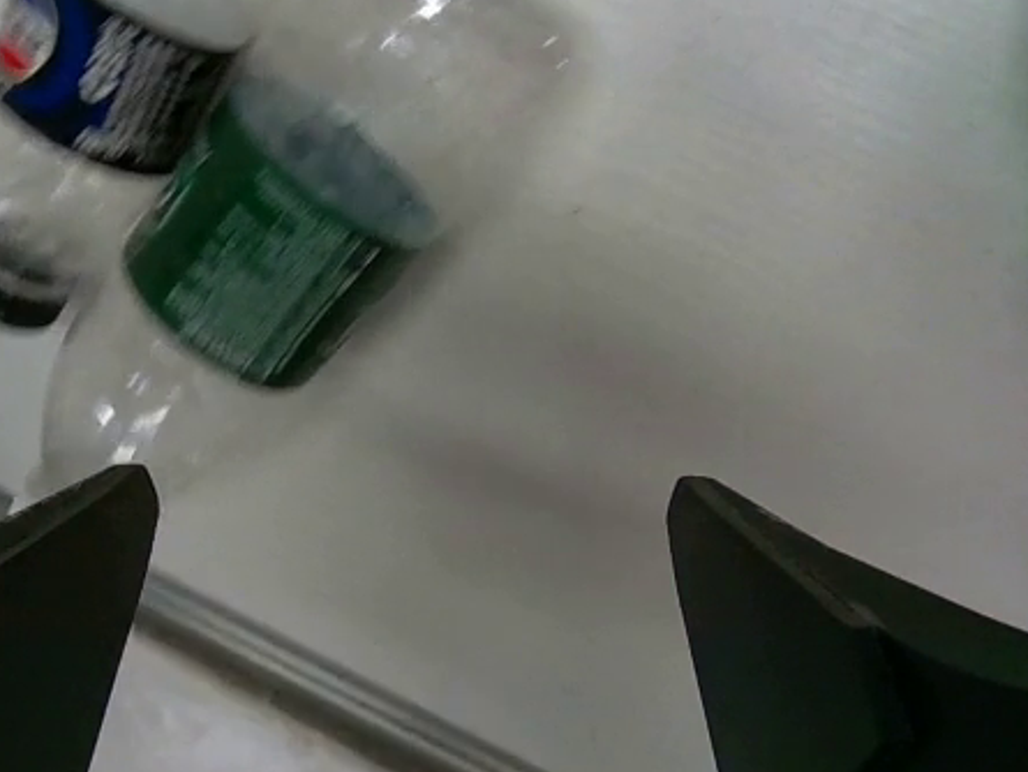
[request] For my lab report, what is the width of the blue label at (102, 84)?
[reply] 3.6 cm
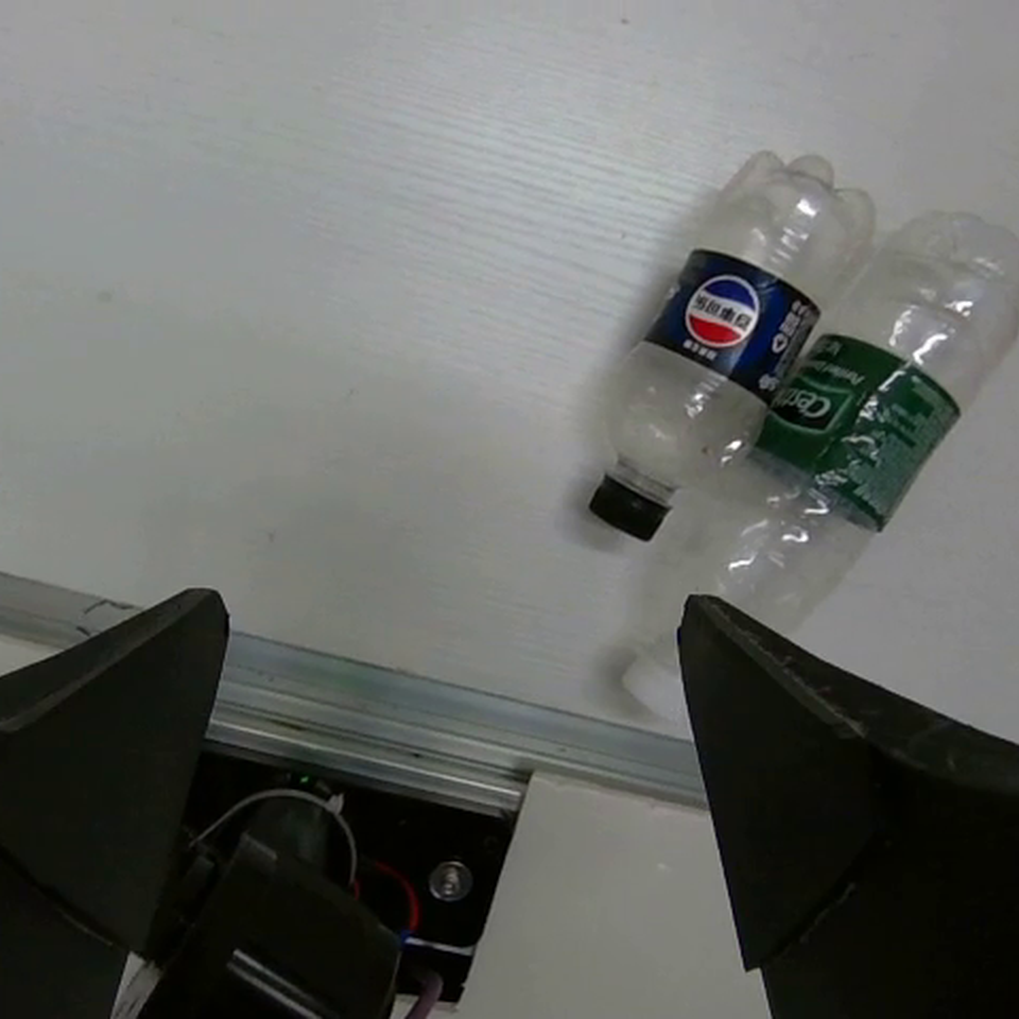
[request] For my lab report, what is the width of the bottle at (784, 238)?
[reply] 5.3 cm
